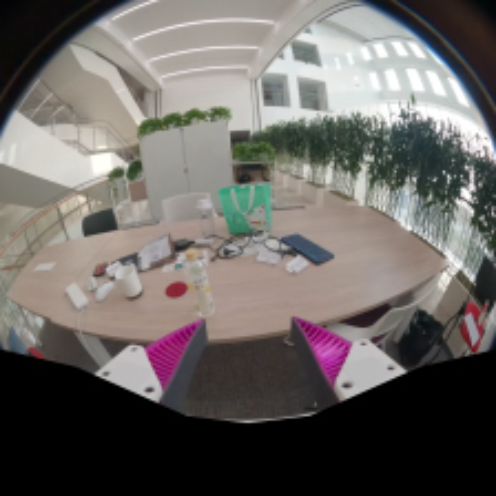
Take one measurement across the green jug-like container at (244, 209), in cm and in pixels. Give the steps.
Physical span ≈ 26.2 cm
Edges: (222, 209), (271, 209)
Span in the image = 271 − 222 = 49 px
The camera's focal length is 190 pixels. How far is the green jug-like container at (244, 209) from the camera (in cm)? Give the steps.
Depth = focal length × physical span ÷ span in the image = 190 × 26.2 ÷ 49 = 101.6 cm
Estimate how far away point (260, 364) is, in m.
1.192
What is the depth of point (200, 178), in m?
3.092
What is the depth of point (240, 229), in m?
1.069
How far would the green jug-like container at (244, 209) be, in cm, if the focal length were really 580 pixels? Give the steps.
Depth = focal length × physical span ÷ span in the image = 580 × 26.2 ÷ 49 = 310.1 cm
